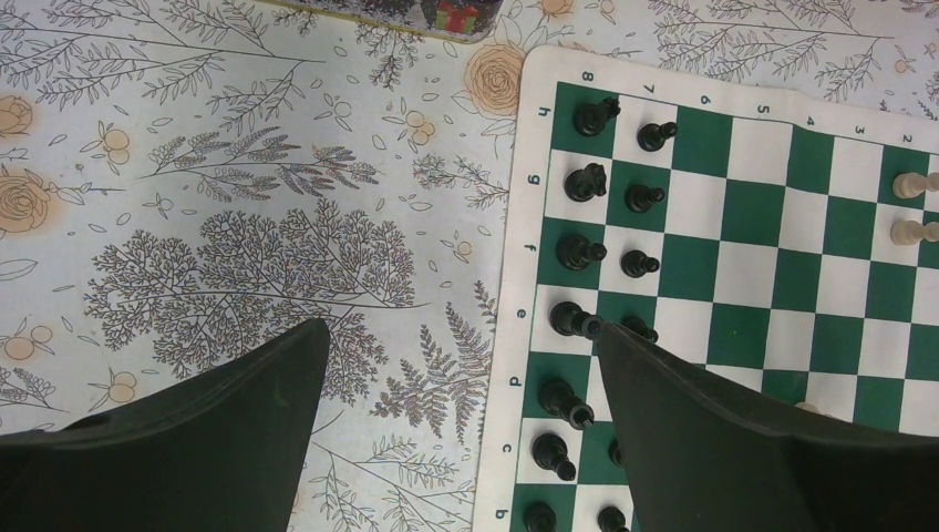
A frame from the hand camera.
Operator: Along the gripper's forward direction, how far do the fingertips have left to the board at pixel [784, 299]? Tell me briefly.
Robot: Approx. 3.6in.
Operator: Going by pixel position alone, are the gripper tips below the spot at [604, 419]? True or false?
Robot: False.
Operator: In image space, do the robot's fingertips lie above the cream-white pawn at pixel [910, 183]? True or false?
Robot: False.
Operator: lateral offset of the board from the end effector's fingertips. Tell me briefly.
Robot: 7.6in right to line up with the board.
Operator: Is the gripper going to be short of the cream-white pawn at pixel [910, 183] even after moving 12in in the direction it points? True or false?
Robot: False.
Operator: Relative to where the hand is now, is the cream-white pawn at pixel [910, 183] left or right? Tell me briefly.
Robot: right
